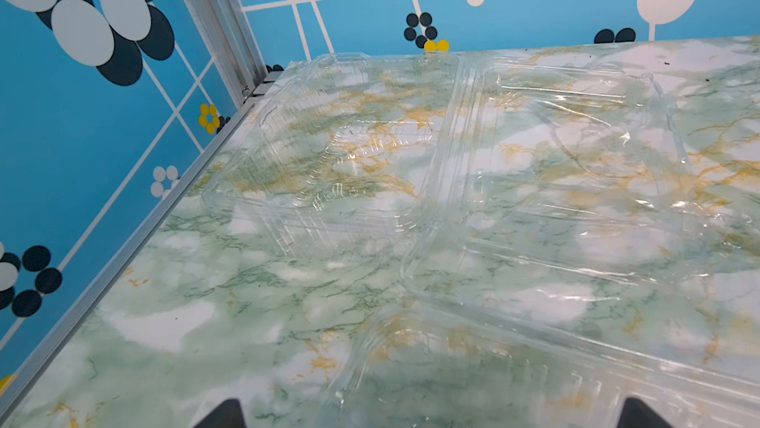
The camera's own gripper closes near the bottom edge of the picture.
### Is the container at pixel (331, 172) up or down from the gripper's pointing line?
down

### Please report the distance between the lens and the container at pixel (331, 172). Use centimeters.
30.6

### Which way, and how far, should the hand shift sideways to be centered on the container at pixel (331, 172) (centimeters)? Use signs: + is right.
-7.3

